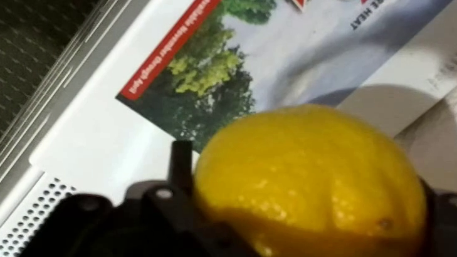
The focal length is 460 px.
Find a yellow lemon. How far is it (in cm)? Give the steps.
Position in the image: (312, 168)
Opposite edges: (195, 189), (423, 189)
Span in pixels = 423 - 195 = 228 px
Physical span ~ 6.5 cm
Distance from the camera = focal length * physical span / span in pixels = 460 * 6.5 / 228 = 13.1 cm
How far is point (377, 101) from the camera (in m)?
0.193
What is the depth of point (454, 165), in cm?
18.2
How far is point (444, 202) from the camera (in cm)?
12.7
